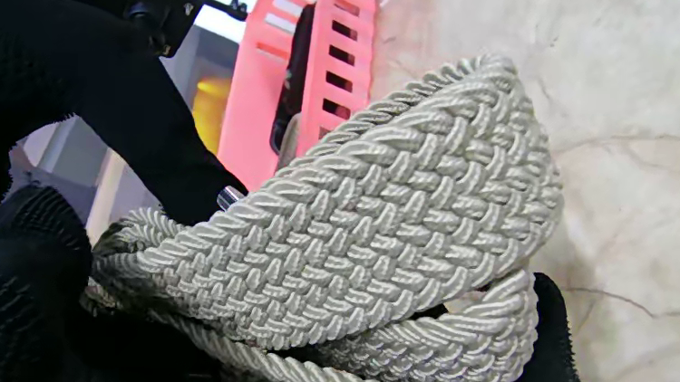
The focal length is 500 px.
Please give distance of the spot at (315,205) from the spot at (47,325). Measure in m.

0.048

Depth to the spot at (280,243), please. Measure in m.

0.087

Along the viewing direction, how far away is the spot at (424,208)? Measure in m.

0.090

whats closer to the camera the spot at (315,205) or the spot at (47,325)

spot at (47,325)

